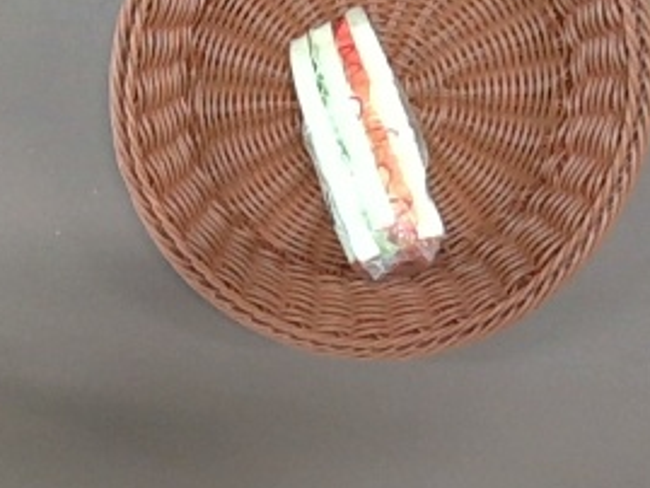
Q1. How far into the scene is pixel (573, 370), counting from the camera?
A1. about 60.6 centimetres

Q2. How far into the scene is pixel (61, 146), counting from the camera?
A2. about 57.8 centimetres

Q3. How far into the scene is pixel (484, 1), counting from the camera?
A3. about 55.1 centimetres

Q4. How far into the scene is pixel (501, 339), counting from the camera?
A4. about 60.2 centimetres

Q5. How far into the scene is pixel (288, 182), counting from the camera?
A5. about 57.4 centimetres

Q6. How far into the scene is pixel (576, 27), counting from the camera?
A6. about 54.5 centimetres

